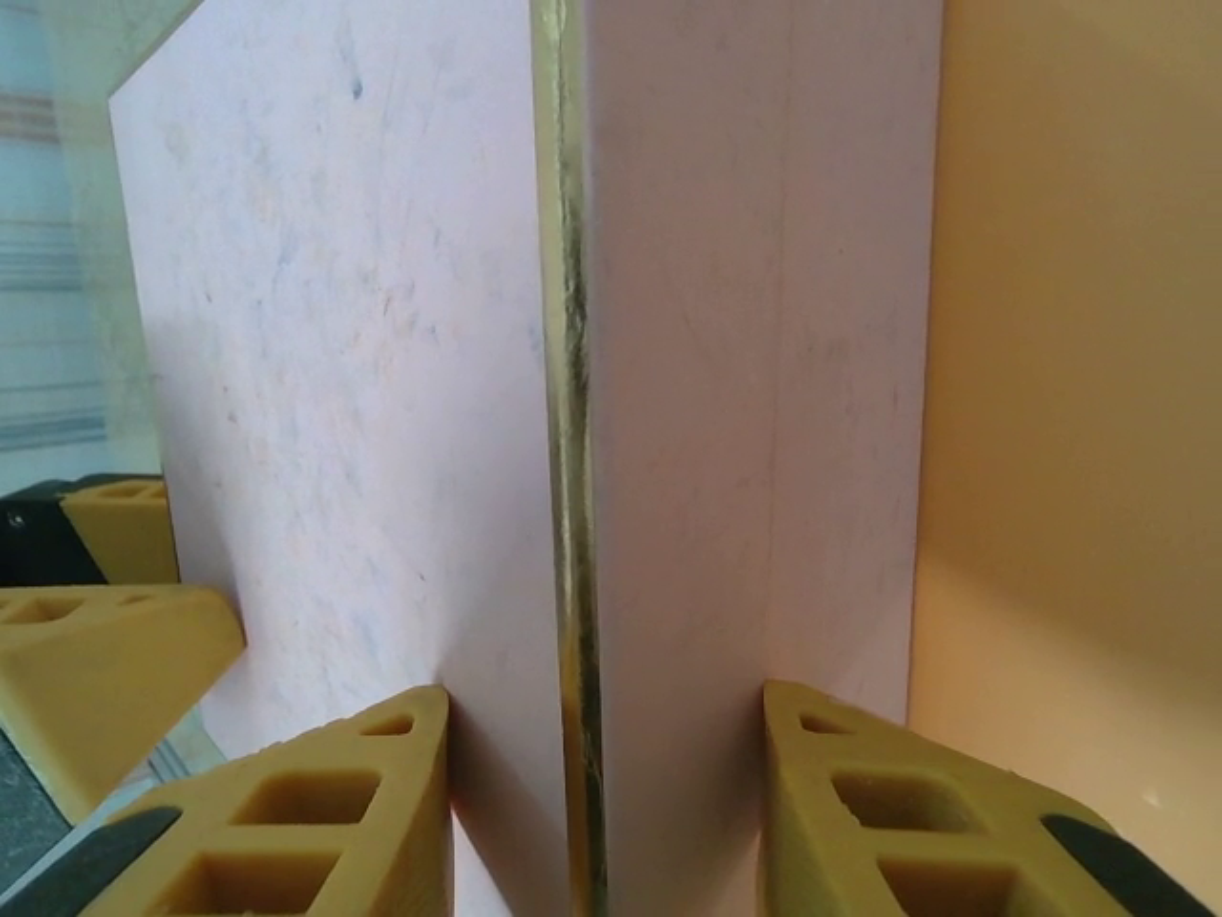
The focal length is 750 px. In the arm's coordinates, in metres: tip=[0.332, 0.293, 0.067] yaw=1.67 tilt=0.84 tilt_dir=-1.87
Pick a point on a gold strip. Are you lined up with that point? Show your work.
Gold strip: pixel (566, 478)
Where the gripper would land if it went straight down: (612, 725)
Offset right in the image ≈ 0.014 m, after correcting for the viewing angle (in raw pixels, the point is left of the landing spot)
Offset up in the image ≈ 0.036 m
Image right, in the arm's axes = (cos(yaw), sin(yaw)) = (cos(1.67), sin(1.67)) = (-0.099, 0.995)
Image up, in the arm's axes = (-sin(yaw), cos(yaw)) = (-0.995, -0.099)
Move = offset right · image right + offset up · image up = 0.014 · (-0.099, 0.995) + 0.036 · (-0.995, -0.099) = (-0.037, 0.010) m
Target = tip + move = (0.332, 0.293) + (-0.037, 0.010) = (0.295, 0.303) m
Distance to move = √((-0.037)² + 0.010²) = 0.038 m
Lined up (within 0.02 m)? 0.038 ≥ 0.02, so no
